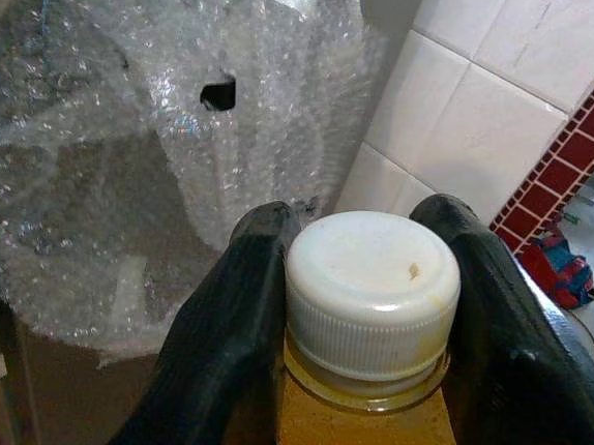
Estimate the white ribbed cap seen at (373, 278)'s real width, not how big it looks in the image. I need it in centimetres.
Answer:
The white ribbed cap seen at (373, 278): about 2.7 centimetres.
